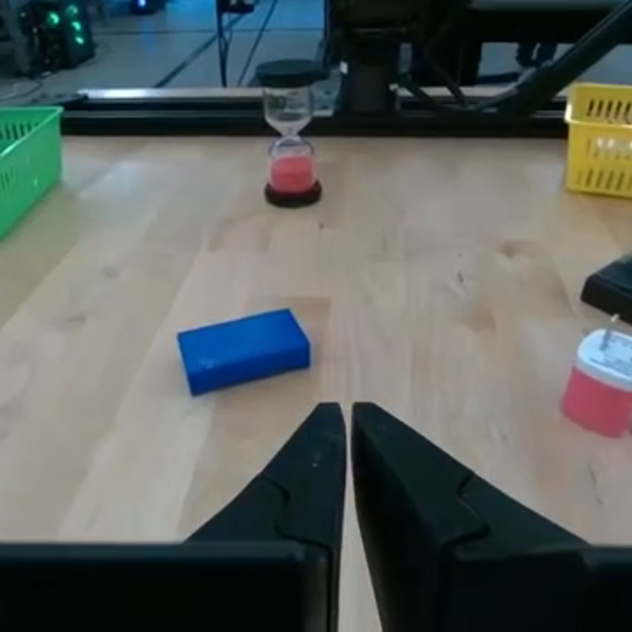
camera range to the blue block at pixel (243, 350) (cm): 28
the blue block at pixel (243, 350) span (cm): 6
